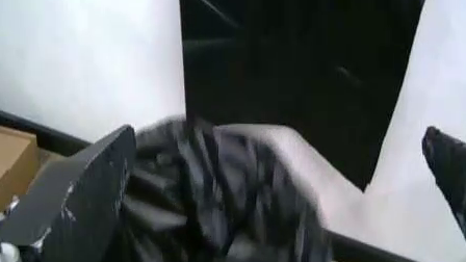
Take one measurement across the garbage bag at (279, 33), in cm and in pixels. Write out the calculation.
Real size ~ 28.3 cm
Edges: (182, 33), (414, 33)
Size in pixels = 414 - 182 = 232 px
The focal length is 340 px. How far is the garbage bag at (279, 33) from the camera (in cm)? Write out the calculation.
Depth = focal length * real size / size in pixels = 340 * 28.3 / 232 = 41.5 cm
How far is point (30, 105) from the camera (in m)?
0.729
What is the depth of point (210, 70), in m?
0.489
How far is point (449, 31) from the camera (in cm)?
40.4
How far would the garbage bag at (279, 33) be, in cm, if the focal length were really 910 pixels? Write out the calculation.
Depth = focal length * real size / size in pixels = 910 * 28.3 / 232 = 111.0 cm
